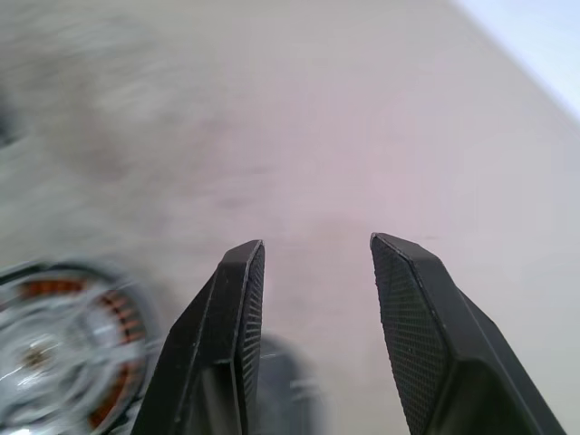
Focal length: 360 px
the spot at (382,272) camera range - 9.4 centimeters
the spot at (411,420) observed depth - 7.3 centimeters
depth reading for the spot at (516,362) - 6.0 centimeters
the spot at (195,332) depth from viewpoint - 6.6 centimeters
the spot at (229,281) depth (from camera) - 7.5 centimeters
